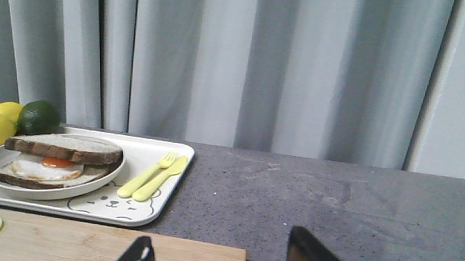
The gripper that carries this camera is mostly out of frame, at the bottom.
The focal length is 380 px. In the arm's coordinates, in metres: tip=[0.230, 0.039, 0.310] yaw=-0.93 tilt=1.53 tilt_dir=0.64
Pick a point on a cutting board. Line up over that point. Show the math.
Cutting board: pixel (42, 260)
Where the gripper would land: below the picture
Gap right in the picture ≈ -0.172 m
Gap up in the picture ≈ 0.217 m
Picture right, in the arm's axes = (cos(yaw), sin(yaw)) = (cos(-0.93), sin(-0.93)) = (0.598, -0.802)
Picture up, in the arm's axes = (-sin(yaw), cos(yaw)) = (0.802, 0.598)
Move = gap right · picture right + gap up · picture up = -0.172 · (0.598, -0.802) + 0.217 · (0.802, 0.598) = (0.071, 0.268) m
Target = tip + move = (0.230, 0.039) + (0.071, 0.268) = (0.301, 0.307) m
Distance to move = √(0.071² + 0.268²) = 0.277 m
Lined up already (within 0.02 m)? 0.277 ≥ 0.02, so no
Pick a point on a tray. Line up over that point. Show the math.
Tray: pixel (100, 205)
Where the gripper would land: below the picture
Gap right in the picture ≈ -0.153 m
Gap up in the picture ≈ 0.350 m
Picture right, in the arm's axes = (cos(yaw), sin(yaw)) = (cos(-0.93), sin(-0.93)) = (0.598, -0.802)
Picture up, in the arm's axes = (-sin(yaw), cos(yaw)) = (0.802, 0.598)
Move = gap right · picture right + gap up · picture up = -0.153 · (0.598, -0.802) + 0.350 · (0.802, 0.598) = (0.189, 0.332) m
Target = tip + move = (0.230, 0.039) + (0.189, 0.332) = (0.419, 0.371) m
Distance to move = √(0.189² + 0.332²) = 0.382 m
Lined up already (within 0.02 m)? 0.382 ≥ 0.02, so no
